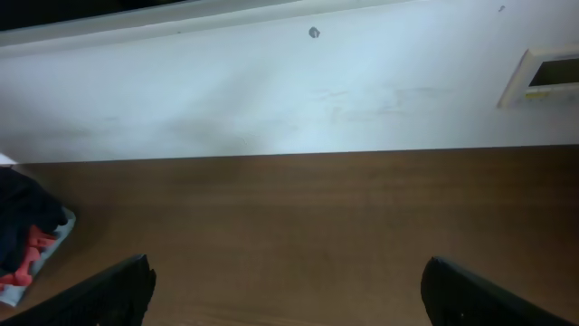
### Compute the norm of the vector from the point at [242, 205] to the white wall @ [272, 82]. Give it in inches. Answer in a sentence.
The distance separating the point at [242, 205] and the white wall @ [272, 82] is roughly 11.9 in.

### distance the point at [155, 114] and the point at [175, 194]
Give it in inches. Answer in a sentence.
The actual distance between the point at [155, 114] and the point at [175, 194] is close to 8.3 in.

### The white wall @ [272, 82] — depth in inches? Answer in a sentence.
Relative to the camera, the white wall @ [272, 82] sits at a depth of 23.3 in.

### Quick one: depth of the point at [362, 186] in inches? Answer in a sentence.
The point at [362, 186] appears at a camera distance of 27.1 in.

### distance from camera to the point at [445, 121] in inches? Answer in a sentence.
From where the picture was taken, the point at [445, 121] is about 24.9 in away.

### When you look at this picture and think about how far things are from the camera, which would you say is nearer, the point at [444, 218] or the point at [155, 114]? Answer in a sentence.
In the comparison between the point at [444, 218] and the point at [155, 114], the closer to the camera is the point at [444, 218].

